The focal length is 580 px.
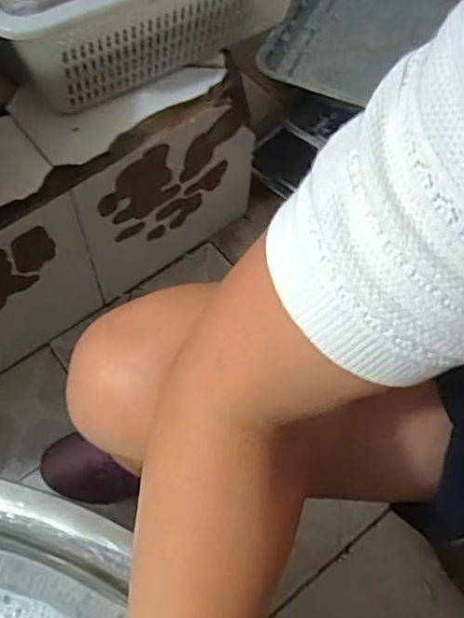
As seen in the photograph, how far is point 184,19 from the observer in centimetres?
59.6

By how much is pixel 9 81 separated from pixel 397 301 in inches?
37.87

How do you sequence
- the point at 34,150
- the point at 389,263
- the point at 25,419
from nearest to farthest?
the point at 389,263 < the point at 34,150 < the point at 25,419

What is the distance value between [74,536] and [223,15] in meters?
0.539

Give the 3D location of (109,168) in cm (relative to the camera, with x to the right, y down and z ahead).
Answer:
(-13.6, -15.7, 62.8)

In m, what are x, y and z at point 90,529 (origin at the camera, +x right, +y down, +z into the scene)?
(-0.090, 0.137, 0.372)

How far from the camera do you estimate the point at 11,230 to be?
0.595 meters

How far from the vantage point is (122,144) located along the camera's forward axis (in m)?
0.641

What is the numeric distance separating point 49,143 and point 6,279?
16.6 centimetres

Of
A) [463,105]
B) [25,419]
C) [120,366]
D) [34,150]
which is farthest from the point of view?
[25,419]

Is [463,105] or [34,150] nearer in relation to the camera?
[463,105]

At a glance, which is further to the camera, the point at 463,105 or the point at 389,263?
the point at 389,263

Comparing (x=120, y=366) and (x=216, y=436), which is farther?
(x=120, y=366)

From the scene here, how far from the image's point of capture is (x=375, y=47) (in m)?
0.916

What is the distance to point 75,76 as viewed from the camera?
1.893 feet

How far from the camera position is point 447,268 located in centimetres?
18.7

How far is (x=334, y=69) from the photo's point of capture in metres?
0.883

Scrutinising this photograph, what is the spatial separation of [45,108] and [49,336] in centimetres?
34.0

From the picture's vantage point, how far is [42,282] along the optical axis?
0.722 metres

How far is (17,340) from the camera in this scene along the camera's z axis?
78.5cm

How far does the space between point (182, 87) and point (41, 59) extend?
7.62 inches

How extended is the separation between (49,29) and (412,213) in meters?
0.437

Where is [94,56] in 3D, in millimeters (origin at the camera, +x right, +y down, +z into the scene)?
(-141, -262, 568)
